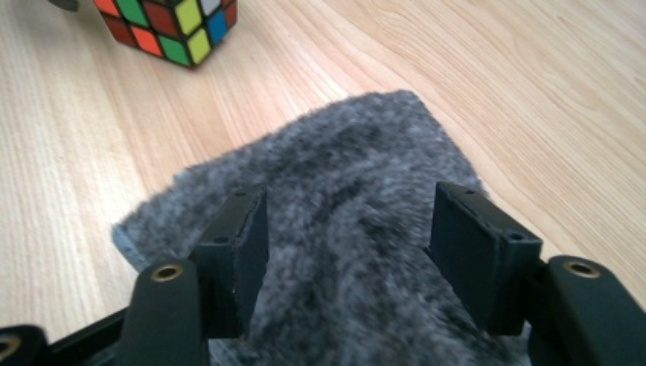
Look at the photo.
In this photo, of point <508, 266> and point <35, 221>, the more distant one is point <35, 221>.
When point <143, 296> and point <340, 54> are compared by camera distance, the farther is point <340, 54>.
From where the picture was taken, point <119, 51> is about 19cm away.
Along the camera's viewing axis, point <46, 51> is 19cm out.
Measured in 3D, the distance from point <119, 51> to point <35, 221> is 11cm.
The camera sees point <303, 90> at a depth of 20cm.
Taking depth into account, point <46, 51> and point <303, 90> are 15cm apart.
